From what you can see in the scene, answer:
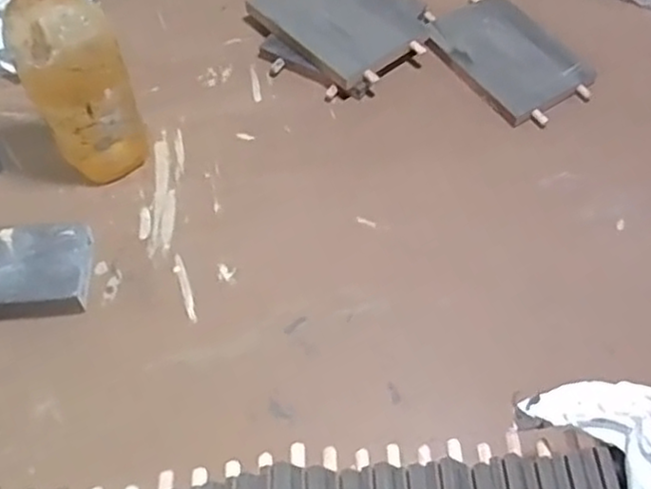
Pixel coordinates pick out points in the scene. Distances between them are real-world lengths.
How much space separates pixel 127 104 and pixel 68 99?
0.051 m

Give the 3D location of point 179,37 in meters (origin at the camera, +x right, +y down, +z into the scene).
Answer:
(-0.149, -0.217, 0.721)

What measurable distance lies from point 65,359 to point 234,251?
14.6 centimetres

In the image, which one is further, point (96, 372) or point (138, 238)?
point (138, 238)

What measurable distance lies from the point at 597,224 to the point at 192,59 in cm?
43.1

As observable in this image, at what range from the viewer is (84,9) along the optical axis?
0.509 metres

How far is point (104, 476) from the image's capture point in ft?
1.583

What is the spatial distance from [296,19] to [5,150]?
29.2 centimetres

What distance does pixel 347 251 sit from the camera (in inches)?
22.68

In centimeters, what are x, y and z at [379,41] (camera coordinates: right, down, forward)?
(5.6, -20.6, 67.7)

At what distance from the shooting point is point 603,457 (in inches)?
15.03

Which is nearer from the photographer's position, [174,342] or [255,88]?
[174,342]

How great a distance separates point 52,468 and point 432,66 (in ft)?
1.614

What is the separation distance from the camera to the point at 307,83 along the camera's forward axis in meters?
0.680

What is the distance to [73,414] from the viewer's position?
20.17 inches

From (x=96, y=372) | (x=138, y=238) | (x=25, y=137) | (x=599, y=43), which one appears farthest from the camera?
(x=599, y=43)

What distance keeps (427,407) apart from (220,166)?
11.14 inches

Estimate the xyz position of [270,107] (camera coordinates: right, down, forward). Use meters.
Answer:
(-0.051, -0.135, 0.670)

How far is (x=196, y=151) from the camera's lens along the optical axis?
640mm

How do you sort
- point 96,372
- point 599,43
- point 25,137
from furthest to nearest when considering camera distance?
point 599,43 > point 25,137 > point 96,372

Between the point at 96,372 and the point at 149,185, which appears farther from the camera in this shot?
the point at 149,185

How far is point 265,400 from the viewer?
0.512 m

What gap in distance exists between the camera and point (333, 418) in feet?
1.647
